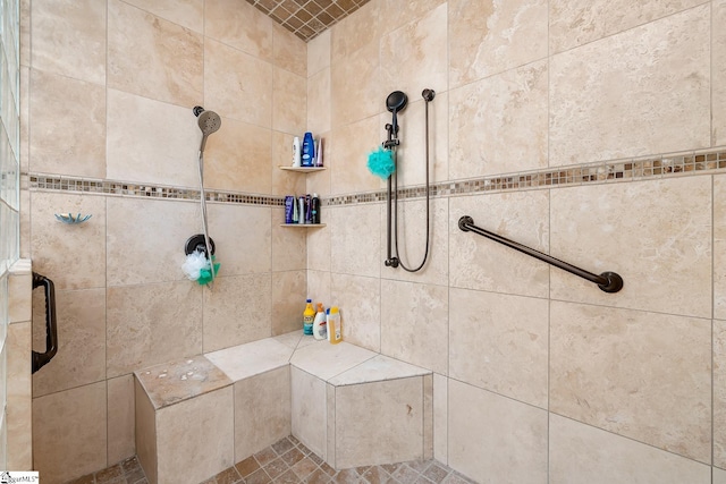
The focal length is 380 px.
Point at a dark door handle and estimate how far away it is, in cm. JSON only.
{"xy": [49, 323], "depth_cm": 125.6}
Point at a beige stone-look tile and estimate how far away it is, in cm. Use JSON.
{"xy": [633, 92], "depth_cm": 113.8}
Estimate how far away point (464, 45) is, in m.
1.485
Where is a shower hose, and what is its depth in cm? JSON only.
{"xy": [425, 255], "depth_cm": 158.9}
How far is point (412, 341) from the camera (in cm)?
165.5
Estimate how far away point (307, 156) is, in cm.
203.2
